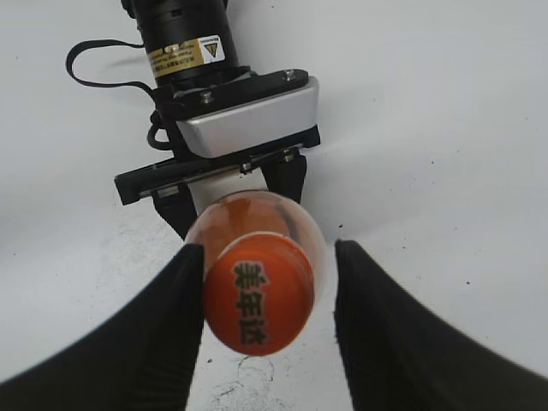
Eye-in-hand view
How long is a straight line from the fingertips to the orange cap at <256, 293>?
0.6 in away.
